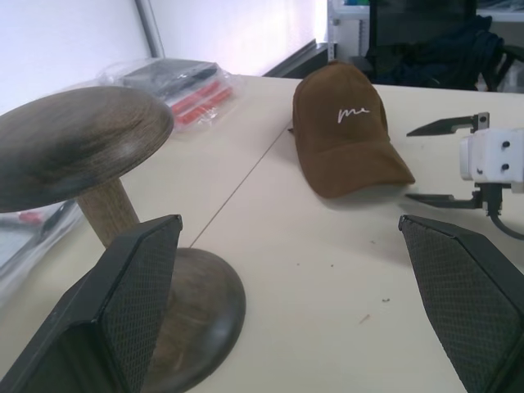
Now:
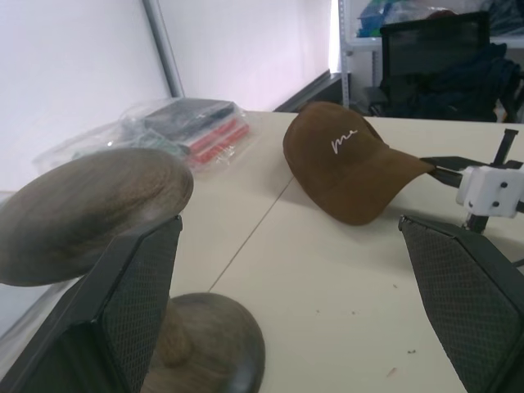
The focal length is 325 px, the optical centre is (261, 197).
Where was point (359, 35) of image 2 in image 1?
[346, 3]
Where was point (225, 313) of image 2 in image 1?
[207, 266]
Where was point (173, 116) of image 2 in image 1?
[154, 76]
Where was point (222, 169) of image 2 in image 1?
[204, 130]
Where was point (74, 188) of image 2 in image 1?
[48, 119]
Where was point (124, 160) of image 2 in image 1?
[101, 95]
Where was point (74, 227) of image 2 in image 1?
[48, 153]
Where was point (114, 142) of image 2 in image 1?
hidden
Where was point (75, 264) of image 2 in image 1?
[50, 190]
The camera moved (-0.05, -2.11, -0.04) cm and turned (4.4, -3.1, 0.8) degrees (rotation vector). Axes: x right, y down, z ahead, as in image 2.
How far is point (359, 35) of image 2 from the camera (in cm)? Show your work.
Same point in image 1: (346, 3)
Lens distortion: small
Without the rotation = (346, 3) rotated by (-4.4, 3.1, -0.8) degrees = (359, 32)
Disparity in y = 32 − 35 = -3 px, too small to triangulate
Estimated depth ≈ 159.8 cm
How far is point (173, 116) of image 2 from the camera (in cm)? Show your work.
Same point in image 1: (154, 76)
Lens distortion: small
Without the rotation = (154, 76) rotated by (-4.4, 3.1, -0.8) degrees = (174, 107)
Disparity in y = 107 − 116 = -9 px, too small to triangulate
Estimated depth ≈ 66.9 cm
